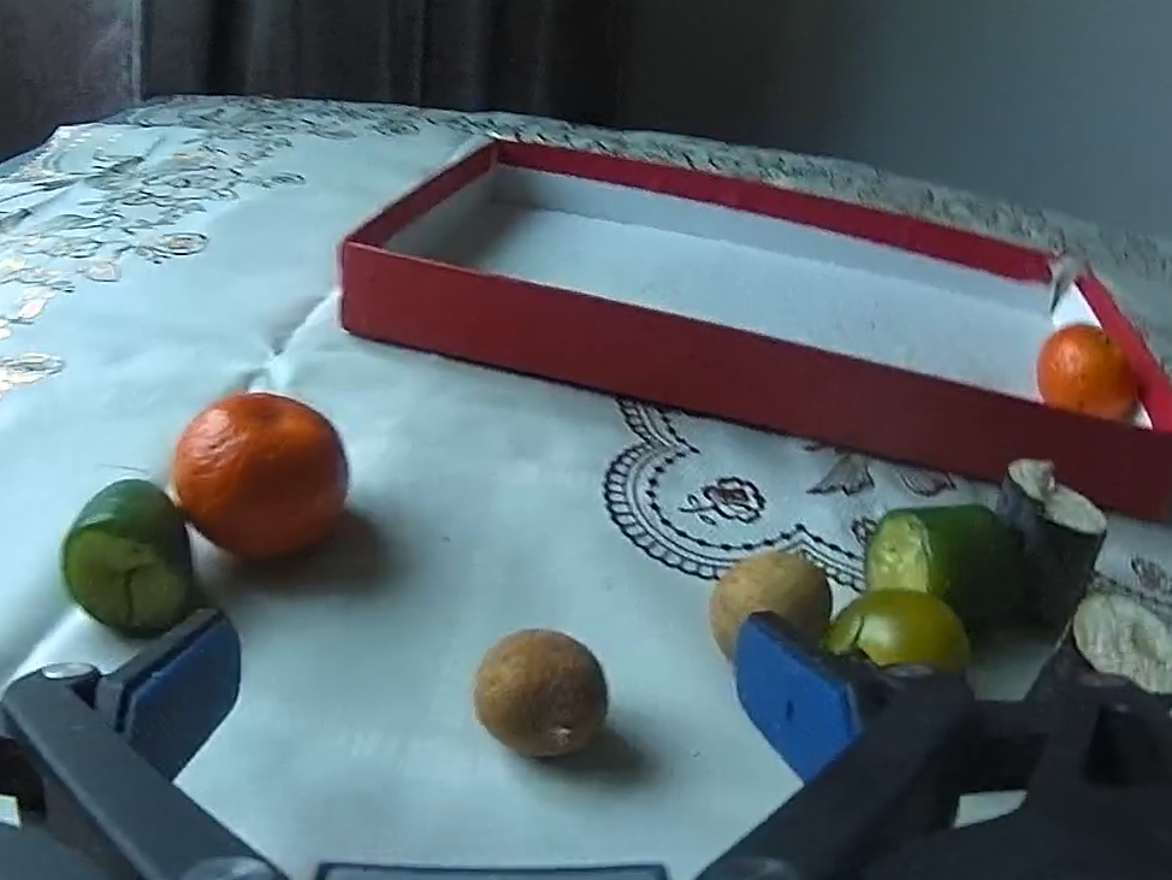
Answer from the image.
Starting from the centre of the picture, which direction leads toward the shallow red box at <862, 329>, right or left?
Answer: Right
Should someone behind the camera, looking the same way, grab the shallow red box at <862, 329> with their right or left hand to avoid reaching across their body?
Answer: Right
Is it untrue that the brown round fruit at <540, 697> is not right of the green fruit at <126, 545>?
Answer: Yes
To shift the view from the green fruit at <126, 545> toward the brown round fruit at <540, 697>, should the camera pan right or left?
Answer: Right
